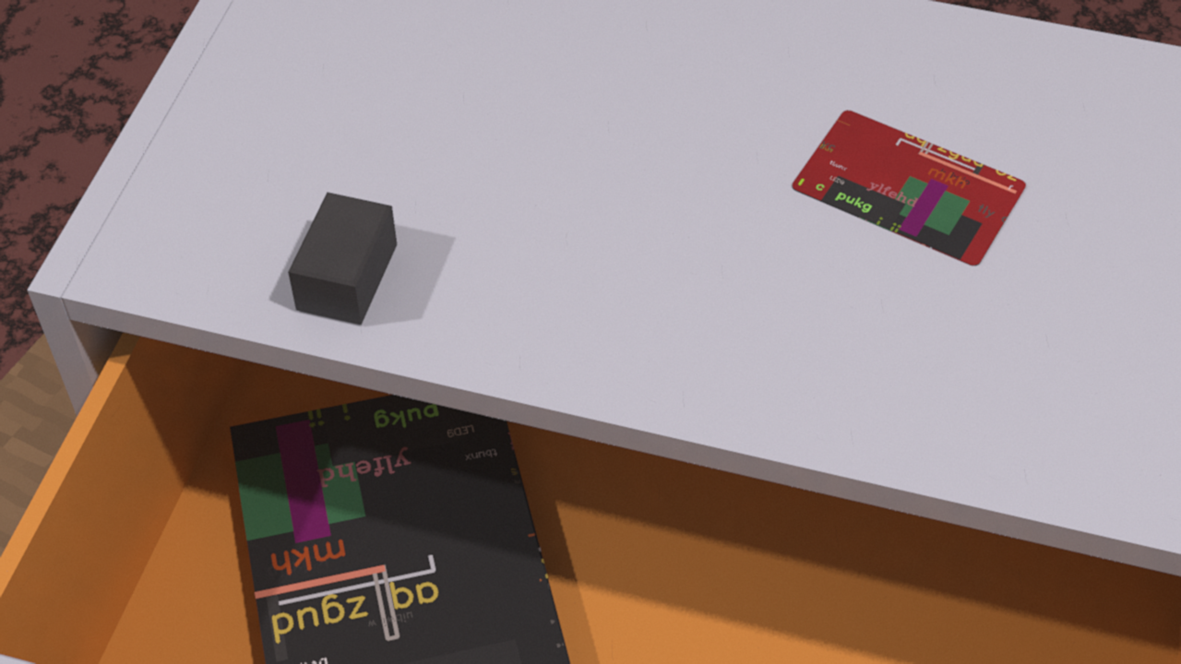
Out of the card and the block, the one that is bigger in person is the card.
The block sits twenty-eight inches from the camera.
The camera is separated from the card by thirty-one inches.
